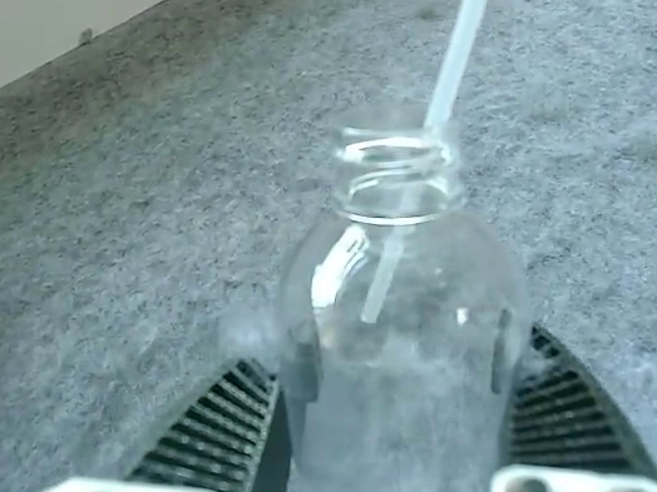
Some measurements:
> Is it more than 16 centimetres from the camera to the spot at pixel [168, 374]? (yes/no)
yes
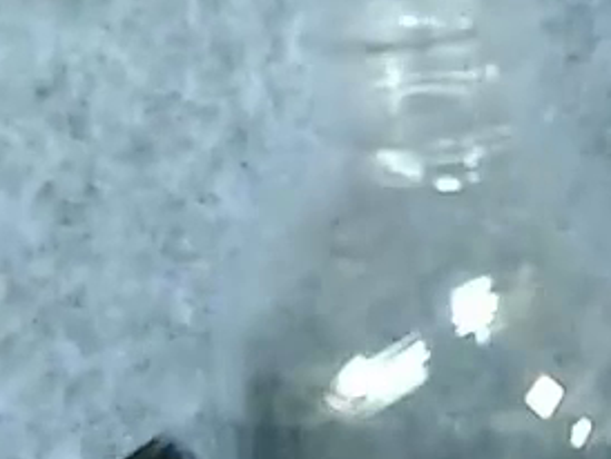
> Is it more than 20 centimetres from the camera to the spot at pixel [210, 168]? (yes/no)
no
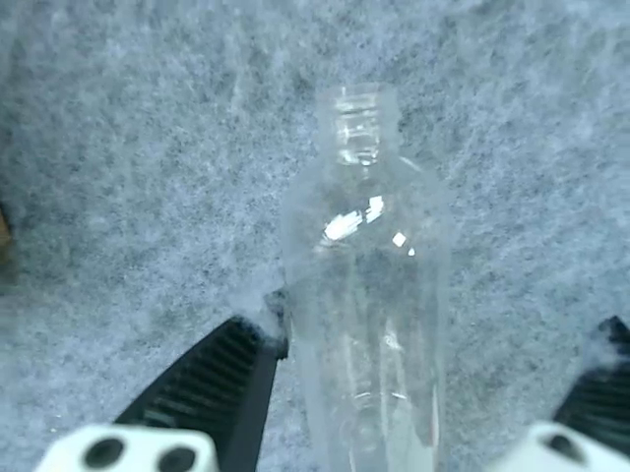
> Is it more than 24 centimetres from the camera to the uncapped bottle at [365, 275]? (yes/no)
no
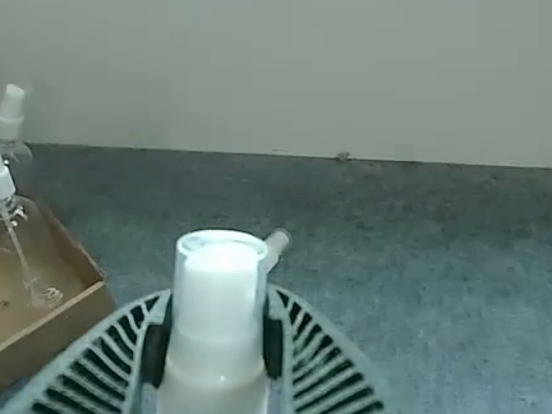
> Is it more than 20 centimetres from the camera to the grey worktop at [461, 281]? (yes/no)
yes
